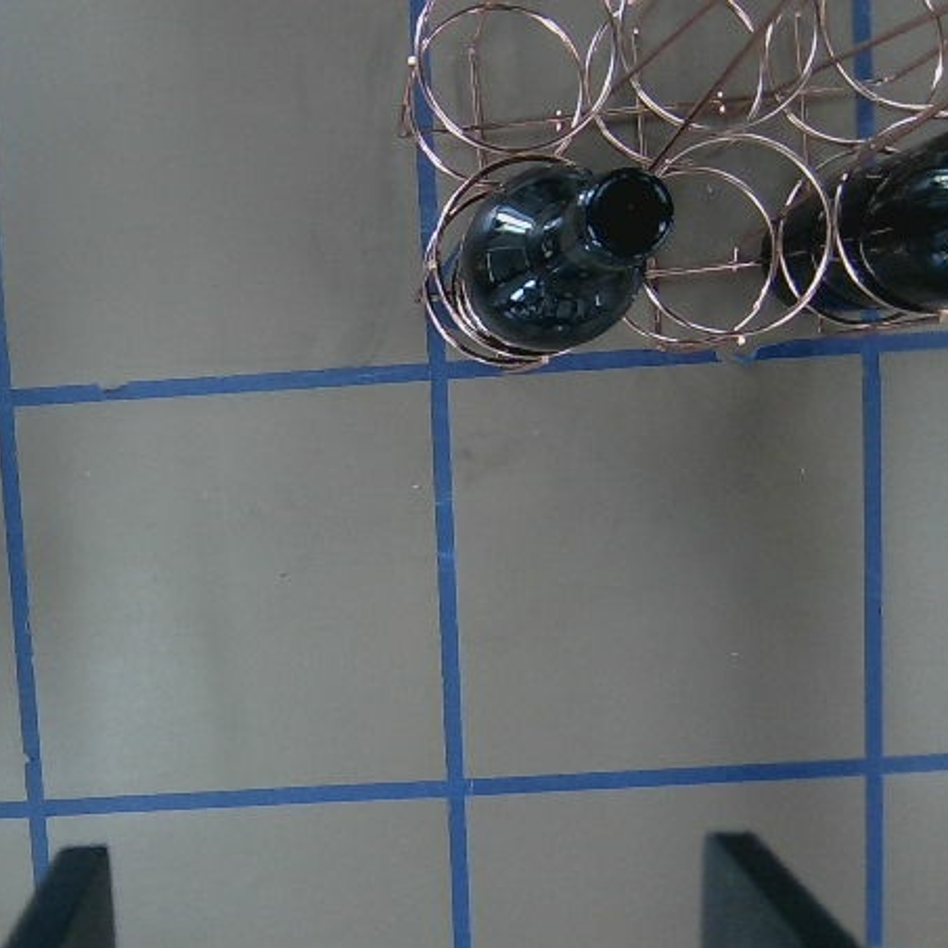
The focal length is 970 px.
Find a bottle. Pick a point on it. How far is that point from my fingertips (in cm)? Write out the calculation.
Where the fingertips would meet: at (402, 859), depth ≈ 16.0 cm
Bottle: at (549, 260), depth ≈ 34.6 cm
Forward = object depth − fingertip depth = 34.6 − 16.0 = 18.6 cm
Right of the fingertips ≈ 6.5 cm
Down from the fingertips ≈ -14.4 cm
Total distance = √(forward² + right² + down²) = √(18.6² + 6.5² + (-14.4)²) = 24.4 cm
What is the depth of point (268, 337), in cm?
54.0
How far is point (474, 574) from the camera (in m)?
0.548
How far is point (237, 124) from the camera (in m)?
0.530
